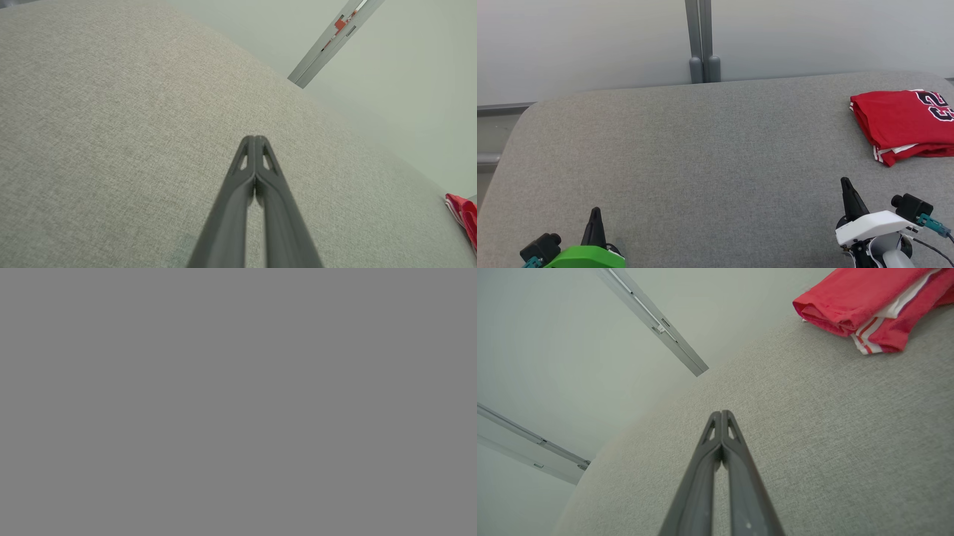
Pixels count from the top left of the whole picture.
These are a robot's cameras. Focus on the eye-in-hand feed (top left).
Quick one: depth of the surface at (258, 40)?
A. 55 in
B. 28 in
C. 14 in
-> B
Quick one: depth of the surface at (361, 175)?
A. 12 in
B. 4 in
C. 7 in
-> A
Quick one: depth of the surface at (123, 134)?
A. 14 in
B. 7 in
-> B
